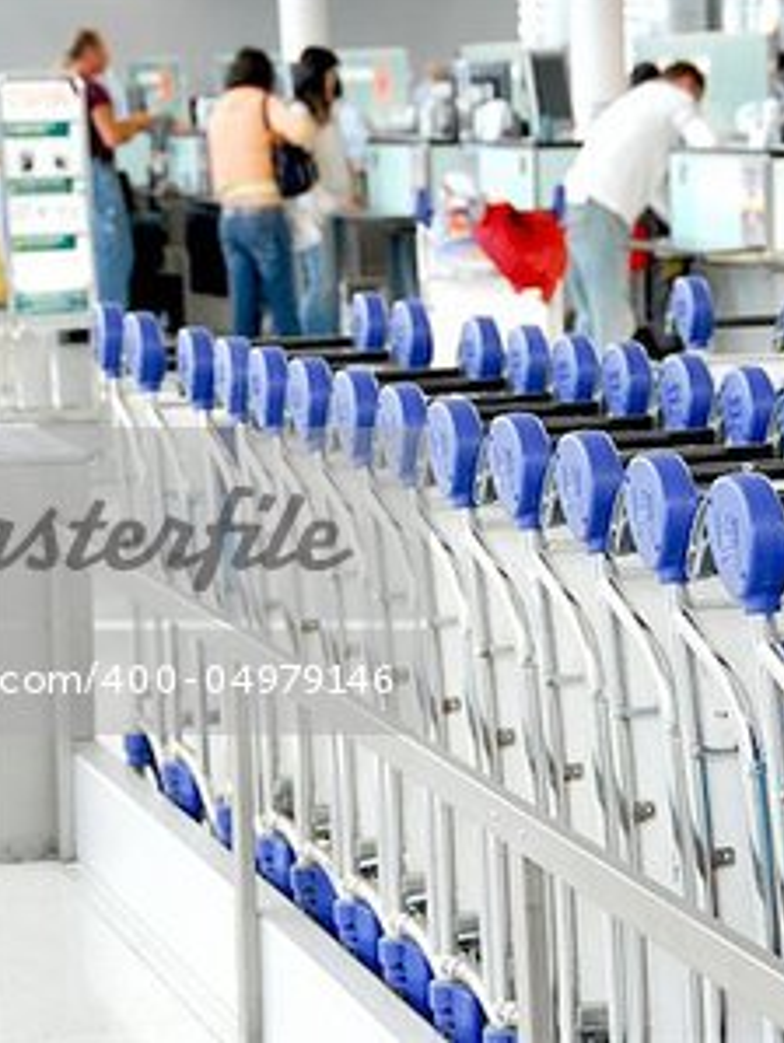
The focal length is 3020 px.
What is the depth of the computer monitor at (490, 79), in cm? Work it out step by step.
Endpoints: (460, 77), (513, 77)
Actual span ~ 28.7 cm
Apparent span = 513 - 460 = 53 px
Depth = focal length * actual span / apparent span = 3020 * 28.7 / 53 = 1635.4 cm
